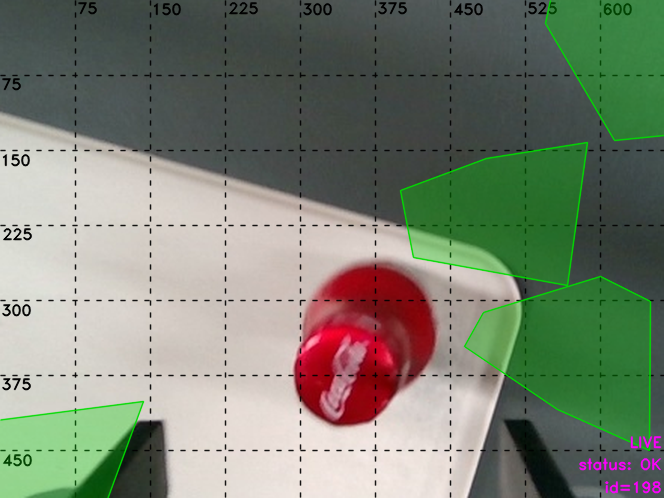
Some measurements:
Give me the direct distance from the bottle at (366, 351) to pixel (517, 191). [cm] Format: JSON {"answer_cm": 13.7}
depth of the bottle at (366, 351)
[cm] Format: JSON {"answer_cm": 22.4}
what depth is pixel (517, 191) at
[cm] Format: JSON {"answer_cm": 30.5}
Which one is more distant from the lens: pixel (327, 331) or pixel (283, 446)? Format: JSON {"answer": "pixel (283, 446)"}
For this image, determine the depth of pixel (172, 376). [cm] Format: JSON {"answer_cm": 34.5}
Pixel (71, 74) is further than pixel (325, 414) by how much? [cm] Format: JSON {"answer_cm": 11.7}
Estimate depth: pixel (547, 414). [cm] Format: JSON {"answer_cm": 30.9}
